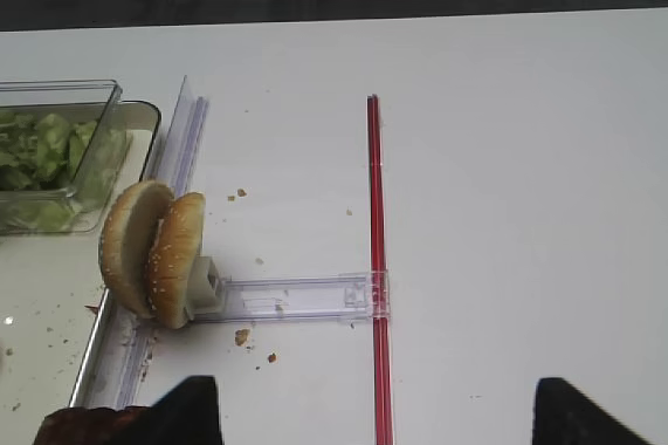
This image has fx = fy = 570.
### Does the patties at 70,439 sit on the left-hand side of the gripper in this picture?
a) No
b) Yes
b

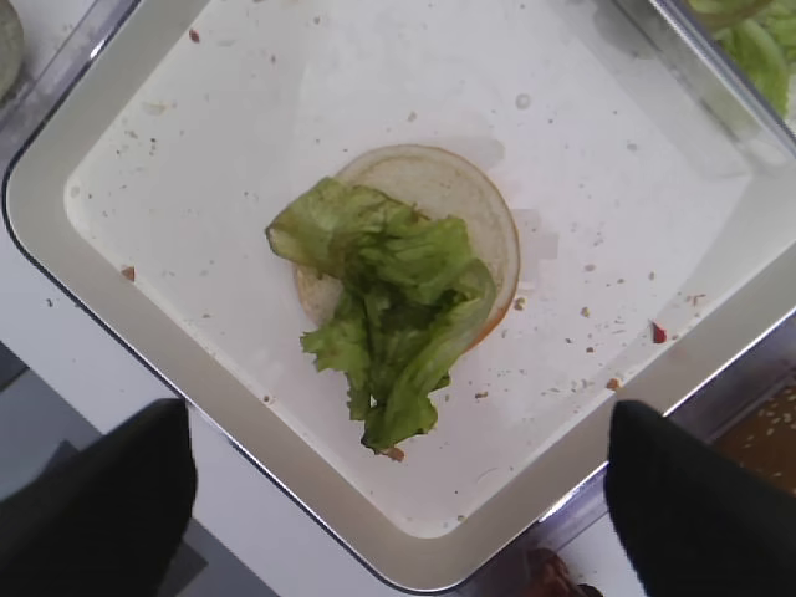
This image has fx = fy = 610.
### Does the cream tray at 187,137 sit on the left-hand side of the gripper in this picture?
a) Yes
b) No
a

